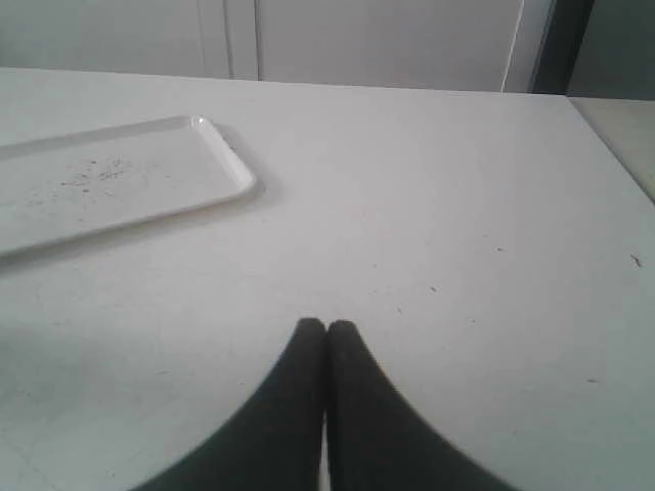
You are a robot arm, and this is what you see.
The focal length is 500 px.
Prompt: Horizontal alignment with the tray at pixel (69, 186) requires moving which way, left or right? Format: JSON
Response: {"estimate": "left"}

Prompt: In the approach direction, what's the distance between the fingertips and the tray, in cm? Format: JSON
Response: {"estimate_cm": 36}

